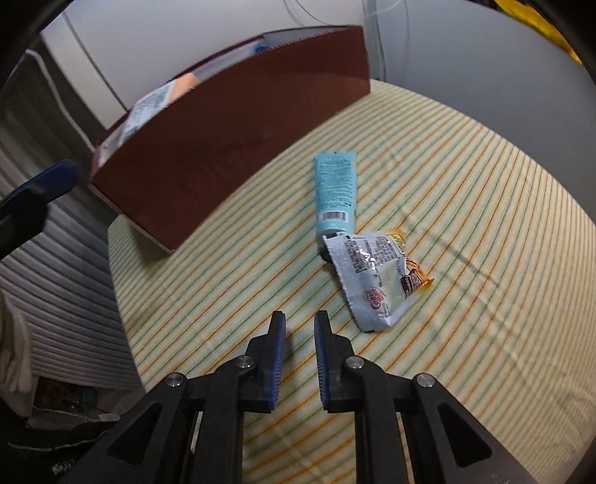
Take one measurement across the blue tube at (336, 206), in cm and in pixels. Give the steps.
Actual size ≈ 2.8 cm
Edge pixels: (315, 207), (356, 206)
Apparent size = √((356 − 315)² + (207 − 206)²) = 41 px
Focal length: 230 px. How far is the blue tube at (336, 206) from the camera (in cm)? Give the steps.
Distance = focal length × actual size / apparent size = 230 × 2.8 / 41 = 15.7 cm
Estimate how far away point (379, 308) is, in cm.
12.2
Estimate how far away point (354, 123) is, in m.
0.21
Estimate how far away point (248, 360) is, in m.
0.08
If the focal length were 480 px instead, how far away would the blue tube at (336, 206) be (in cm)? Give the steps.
Distance = focal length × actual size / apparent size = 480 × 2.8 / 41 = 32.8 cm
